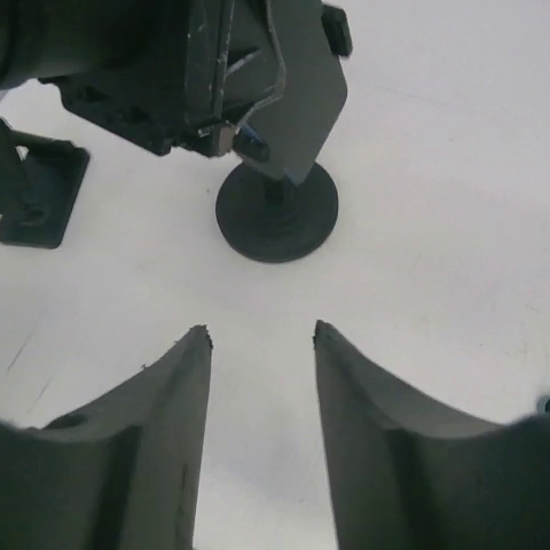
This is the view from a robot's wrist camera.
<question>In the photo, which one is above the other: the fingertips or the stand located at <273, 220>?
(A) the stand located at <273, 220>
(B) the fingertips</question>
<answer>(A)</answer>
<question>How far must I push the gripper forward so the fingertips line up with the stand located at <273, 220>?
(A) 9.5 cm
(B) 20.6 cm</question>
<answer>(B)</answer>
